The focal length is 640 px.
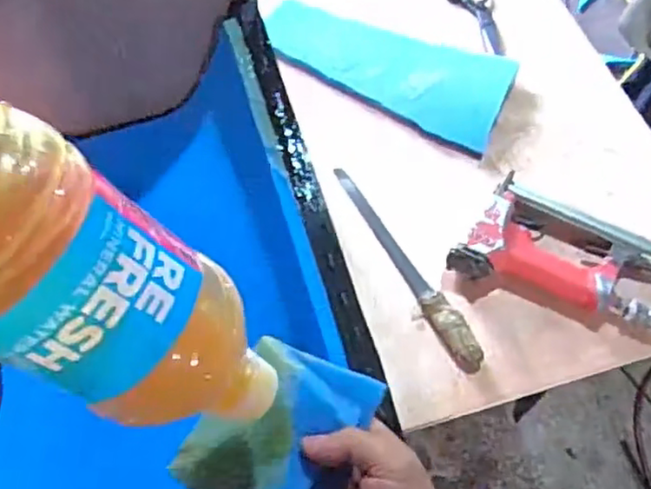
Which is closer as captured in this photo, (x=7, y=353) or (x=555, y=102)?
(x=7, y=353)

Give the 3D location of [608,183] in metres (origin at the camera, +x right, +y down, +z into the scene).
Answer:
(0.338, -0.072, 0.749)

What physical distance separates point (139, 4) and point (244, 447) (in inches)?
20.55

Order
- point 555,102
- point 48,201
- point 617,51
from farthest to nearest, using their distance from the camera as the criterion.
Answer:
point 617,51 > point 555,102 > point 48,201

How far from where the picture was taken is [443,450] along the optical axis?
4.282 feet

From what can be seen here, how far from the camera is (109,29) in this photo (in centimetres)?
68.4

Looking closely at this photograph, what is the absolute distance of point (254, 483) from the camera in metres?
0.356

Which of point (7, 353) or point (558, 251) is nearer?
point (7, 353)

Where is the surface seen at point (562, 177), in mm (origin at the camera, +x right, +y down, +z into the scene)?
(284, -80, 756)

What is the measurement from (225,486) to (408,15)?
0.740 metres

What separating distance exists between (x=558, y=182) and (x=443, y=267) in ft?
0.600

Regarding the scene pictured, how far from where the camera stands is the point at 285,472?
363 millimetres

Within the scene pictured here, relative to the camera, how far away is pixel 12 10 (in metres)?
0.615

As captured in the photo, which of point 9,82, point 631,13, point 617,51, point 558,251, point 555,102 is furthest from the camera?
point 617,51

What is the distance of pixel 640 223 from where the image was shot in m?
0.712

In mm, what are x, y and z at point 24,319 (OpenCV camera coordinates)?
(-96, 24, 213)

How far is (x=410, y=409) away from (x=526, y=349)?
0.135 meters

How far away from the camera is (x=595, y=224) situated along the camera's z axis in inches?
27.54

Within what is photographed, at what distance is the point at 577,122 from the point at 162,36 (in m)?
0.516

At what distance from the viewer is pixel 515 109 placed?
81.6 centimetres

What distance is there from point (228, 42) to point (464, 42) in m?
0.364

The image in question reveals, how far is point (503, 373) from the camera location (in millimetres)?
652

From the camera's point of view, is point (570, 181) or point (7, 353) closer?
point (7, 353)
